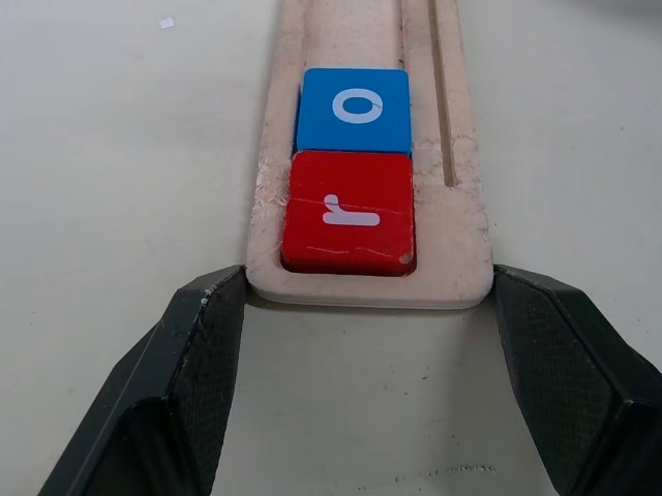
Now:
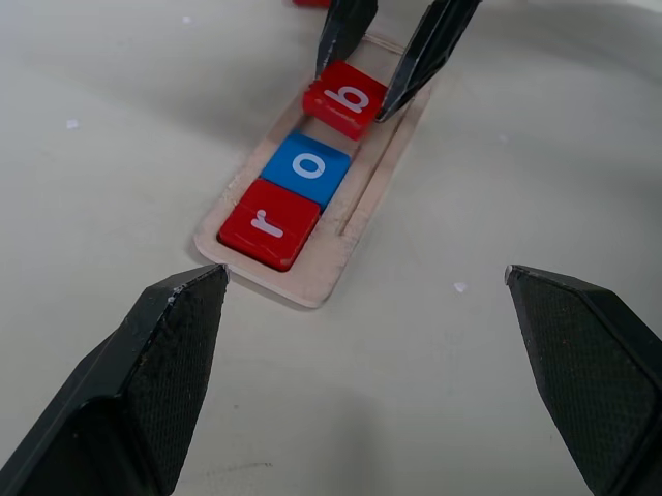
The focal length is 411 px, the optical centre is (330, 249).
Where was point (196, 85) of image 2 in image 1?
out of view
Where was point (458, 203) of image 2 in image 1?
out of view
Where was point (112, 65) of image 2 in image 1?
out of view
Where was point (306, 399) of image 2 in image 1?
hidden
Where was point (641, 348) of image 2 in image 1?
on the gripper
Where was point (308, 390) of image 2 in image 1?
hidden
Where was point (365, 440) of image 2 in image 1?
out of view
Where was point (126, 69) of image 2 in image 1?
out of view
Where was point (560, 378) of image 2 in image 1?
on the gripper
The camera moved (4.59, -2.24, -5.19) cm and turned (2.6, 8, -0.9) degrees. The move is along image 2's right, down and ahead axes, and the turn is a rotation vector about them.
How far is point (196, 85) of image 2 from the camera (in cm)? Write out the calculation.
In image 1: out of view, so can't triangulate
Depth ~ 20.5 cm
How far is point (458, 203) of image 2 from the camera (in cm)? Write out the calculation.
In image 1: out of view, so can't triangulate
Depth ~ 19.0 cm
